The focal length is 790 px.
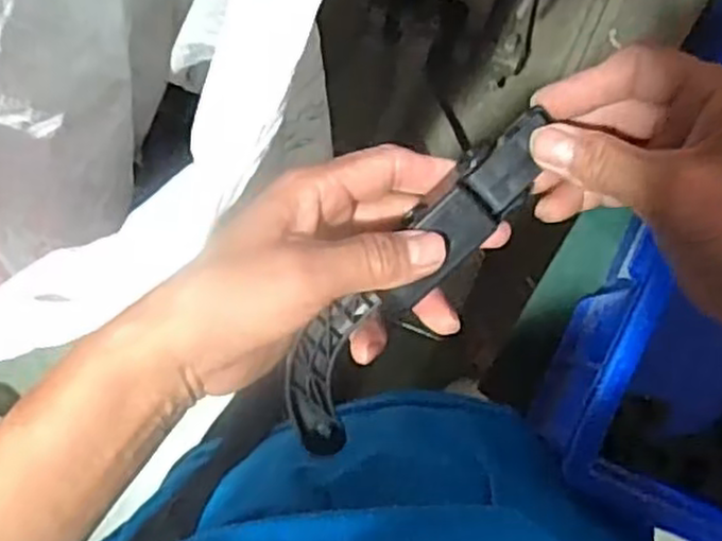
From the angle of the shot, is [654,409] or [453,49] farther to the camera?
[453,49]

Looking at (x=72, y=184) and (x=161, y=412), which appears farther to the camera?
(x=72, y=184)

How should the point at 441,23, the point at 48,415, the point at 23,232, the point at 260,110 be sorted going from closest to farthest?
the point at 48,415 → the point at 260,110 → the point at 23,232 → the point at 441,23

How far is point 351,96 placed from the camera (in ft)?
3.886

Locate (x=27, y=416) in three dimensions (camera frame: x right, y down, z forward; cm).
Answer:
(-12.4, 5.4, 30.1)

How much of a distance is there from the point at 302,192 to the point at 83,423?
0.119m

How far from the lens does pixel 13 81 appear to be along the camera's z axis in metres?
0.604

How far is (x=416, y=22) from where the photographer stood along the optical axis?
42.90 inches

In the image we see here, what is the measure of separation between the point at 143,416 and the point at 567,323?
0.315 meters

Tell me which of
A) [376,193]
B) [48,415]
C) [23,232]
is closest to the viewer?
[48,415]

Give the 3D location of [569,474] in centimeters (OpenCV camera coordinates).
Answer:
(10.5, 10.3, 38.9)

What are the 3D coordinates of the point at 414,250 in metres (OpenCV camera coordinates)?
(0.021, -0.008, 0.304)

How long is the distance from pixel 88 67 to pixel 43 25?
0.386 ft

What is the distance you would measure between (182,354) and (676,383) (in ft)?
1.175

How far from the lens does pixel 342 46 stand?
1.145 m

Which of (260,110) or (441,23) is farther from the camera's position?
(441,23)

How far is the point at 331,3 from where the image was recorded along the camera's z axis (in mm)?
1114

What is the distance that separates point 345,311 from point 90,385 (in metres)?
0.107

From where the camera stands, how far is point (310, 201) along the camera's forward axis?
0.313 m

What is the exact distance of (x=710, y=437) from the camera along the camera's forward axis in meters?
0.490

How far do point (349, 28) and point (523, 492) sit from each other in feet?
2.917

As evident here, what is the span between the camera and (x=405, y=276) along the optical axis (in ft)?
0.988

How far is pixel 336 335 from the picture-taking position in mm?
348
